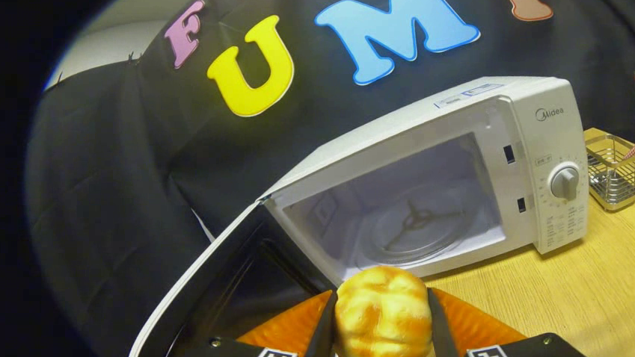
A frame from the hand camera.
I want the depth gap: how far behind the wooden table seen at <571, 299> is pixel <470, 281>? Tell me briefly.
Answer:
12.9 centimeters.
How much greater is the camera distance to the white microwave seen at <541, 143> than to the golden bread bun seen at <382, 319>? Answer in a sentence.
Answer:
That's about 4.7 centimeters.
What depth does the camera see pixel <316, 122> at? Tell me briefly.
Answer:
About 65.2 centimeters.
